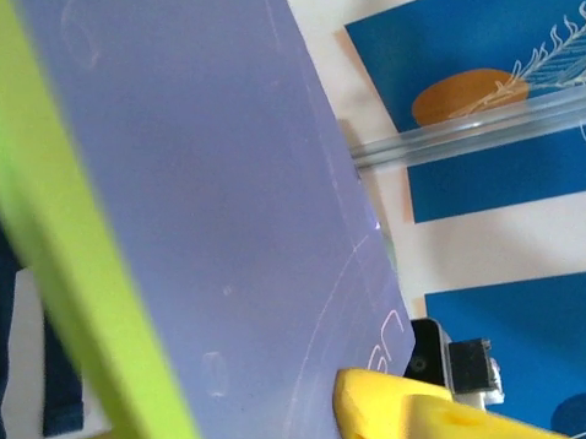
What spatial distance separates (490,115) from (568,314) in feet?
0.993

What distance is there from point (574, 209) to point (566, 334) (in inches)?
6.84

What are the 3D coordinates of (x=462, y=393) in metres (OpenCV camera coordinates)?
(0.075, 0.077, 0.207)

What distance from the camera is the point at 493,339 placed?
2.111ft

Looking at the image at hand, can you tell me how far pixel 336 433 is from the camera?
11.8cm

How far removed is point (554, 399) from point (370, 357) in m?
0.564

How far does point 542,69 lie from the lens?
62.6 centimetres

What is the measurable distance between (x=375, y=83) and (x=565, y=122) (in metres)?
0.290

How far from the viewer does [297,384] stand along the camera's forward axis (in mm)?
101

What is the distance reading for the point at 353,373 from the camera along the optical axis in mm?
130

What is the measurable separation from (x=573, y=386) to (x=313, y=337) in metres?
0.614

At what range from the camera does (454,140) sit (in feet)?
2.430

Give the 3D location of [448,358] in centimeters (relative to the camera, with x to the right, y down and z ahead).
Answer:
(7.1, 6.4, 21.5)

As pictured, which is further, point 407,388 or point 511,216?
point 511,216

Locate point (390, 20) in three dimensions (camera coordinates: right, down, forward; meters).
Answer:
(0.109, -0.222, 0.542)

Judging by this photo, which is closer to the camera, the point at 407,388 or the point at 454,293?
the point at 407,388

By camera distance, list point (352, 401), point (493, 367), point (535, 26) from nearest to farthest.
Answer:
point (352, 401)
point (493, 367)
point (535, 26)

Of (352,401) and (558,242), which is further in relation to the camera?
(558,242)

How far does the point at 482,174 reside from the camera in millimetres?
725

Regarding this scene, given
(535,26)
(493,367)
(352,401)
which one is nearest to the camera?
(352,401)

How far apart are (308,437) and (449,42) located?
0.570 metres

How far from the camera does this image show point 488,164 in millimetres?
725

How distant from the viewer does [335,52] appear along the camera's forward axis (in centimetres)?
58.5
